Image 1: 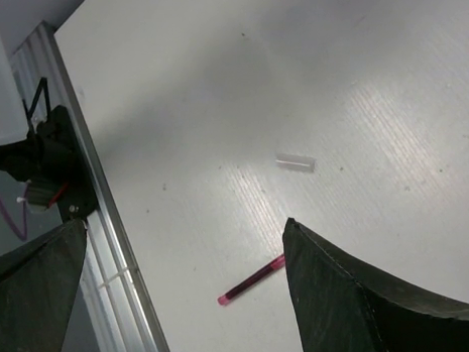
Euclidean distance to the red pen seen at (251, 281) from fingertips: 11.9 inches
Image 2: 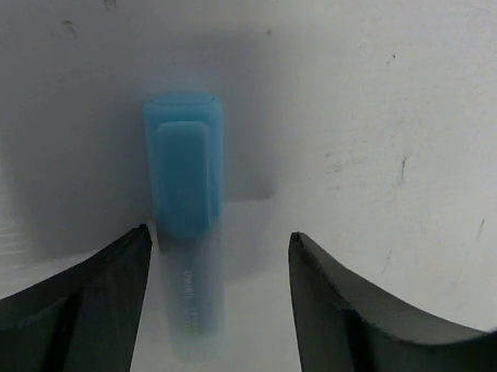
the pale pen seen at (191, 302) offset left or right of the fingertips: 0.5 inches left
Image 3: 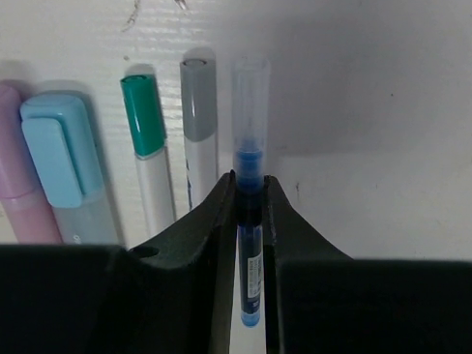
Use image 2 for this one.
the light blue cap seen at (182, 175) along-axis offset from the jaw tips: 0.3 inches
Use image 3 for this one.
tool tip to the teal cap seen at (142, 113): 2.0 inches
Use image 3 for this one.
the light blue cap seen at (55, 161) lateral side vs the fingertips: left
